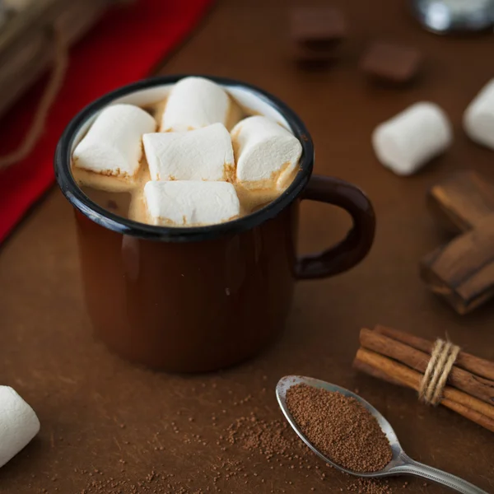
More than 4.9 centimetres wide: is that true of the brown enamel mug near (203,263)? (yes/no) Yes.
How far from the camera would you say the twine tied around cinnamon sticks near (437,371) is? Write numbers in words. Forty-two centimetres.
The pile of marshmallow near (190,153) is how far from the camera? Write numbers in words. Forty centimetres.
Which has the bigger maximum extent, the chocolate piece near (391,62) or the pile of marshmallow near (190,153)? The pile of marshmallow.
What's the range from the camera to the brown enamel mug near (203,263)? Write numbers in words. Forty centimetres.
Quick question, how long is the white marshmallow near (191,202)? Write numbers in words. Three centimetres.
